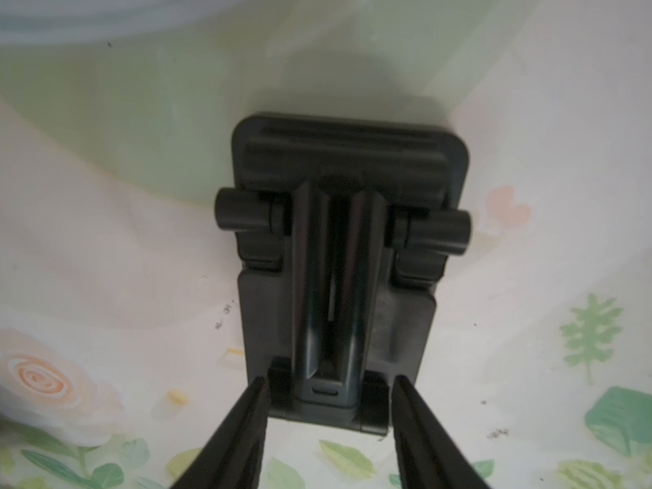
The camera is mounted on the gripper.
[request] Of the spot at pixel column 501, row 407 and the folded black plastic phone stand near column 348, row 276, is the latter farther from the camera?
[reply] nope
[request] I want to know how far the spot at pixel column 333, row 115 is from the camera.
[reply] 3.6 in
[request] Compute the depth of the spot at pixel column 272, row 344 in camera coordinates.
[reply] 4.4 in
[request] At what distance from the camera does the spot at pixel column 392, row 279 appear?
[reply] 3.7 in
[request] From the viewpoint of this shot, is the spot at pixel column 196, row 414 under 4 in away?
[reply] nope
